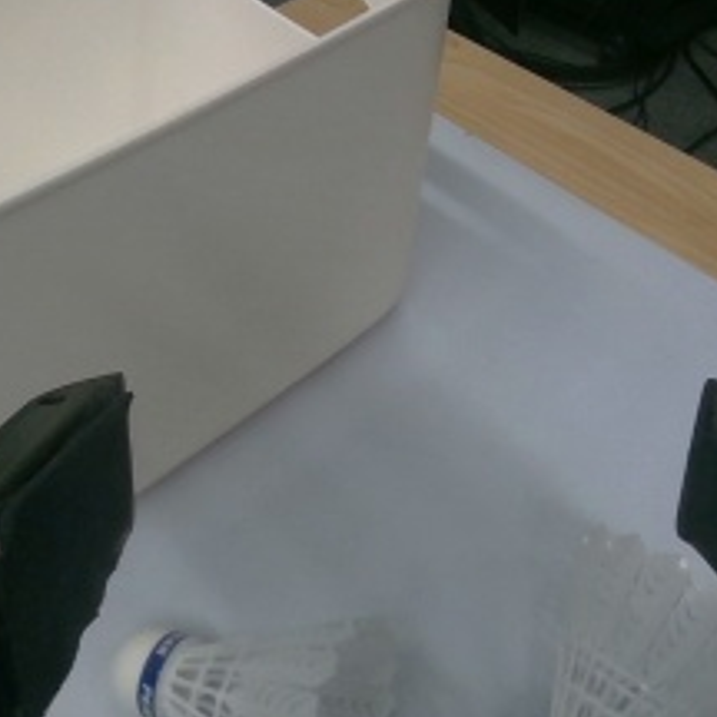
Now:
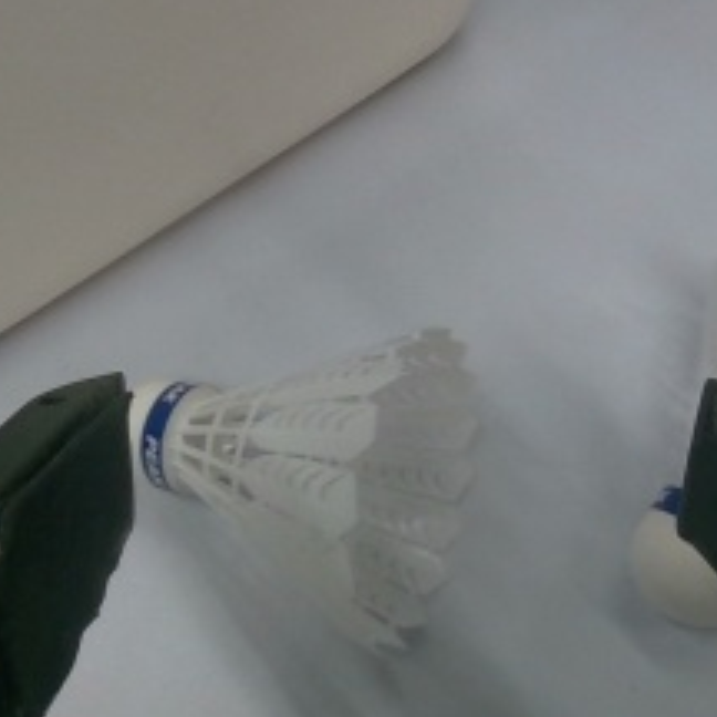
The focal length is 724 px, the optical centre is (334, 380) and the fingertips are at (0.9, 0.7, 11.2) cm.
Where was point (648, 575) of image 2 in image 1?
out of view
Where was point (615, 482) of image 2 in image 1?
[505, 709]
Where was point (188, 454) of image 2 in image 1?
[174, 700]
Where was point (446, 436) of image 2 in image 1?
[376, 673]
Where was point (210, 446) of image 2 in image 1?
[195, 690]
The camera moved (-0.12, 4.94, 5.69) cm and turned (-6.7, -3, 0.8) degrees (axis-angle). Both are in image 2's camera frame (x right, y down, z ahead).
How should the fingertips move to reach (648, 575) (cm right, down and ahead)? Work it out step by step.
In image 1: out of view, so can't triangulate
Depth by eye ≈ 14.7 cm
Right of the camera = (x - centre x) × depth / focal length = (648 - 334) × 14.7 / 724 = 6.4 cm
Down from the camera = (y - centre y) × depth / focal length = (575 - 380) × 14.7 / 724 = 4.0 cm
From the fingertips = (right, down, depth) - fingertips = (6.4, 4.0, 14.7) - (0.9, 0.7, 11.2) = (5.5, 3.3, 3.5) cm
Would closing now pinch that exact spot? no
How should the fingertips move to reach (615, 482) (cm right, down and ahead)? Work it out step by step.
In image 1: (505, 709)
Lens distortion: small
Corrected for the turn = (505, 709) rotated by (6.7, 3, -0.8) degrees = (541, 613)
Shift in y = 613 - 482 = 131 px
Pixels from centre = 613 - 380 = 233 px
Depth = (focal length × move down - pixels from centre × move ahead) / shift = (724 × 4.94 - 233 × 5.69) / 131 = (3576.56 - 1325.77) / 131 = 2250.79 / 131 = 17.2 cm
Right of the camera = (x - centre x) × depth / focal length = (615 - 334) × 17.2 / 724 = 6.7 cm
Down from the camera = (y - centre y) × depth / focal length = (482 - 380) × 17.2 / 724 = 2.4 cm
From the fingertips = (right, down, depth) - fingertips = (6.7, 2.4, 17.2) - (0.9, 0.7, 11.2) = (5.8, 1.7, 6.0) cm
Would closing now pinch that exact spot? no
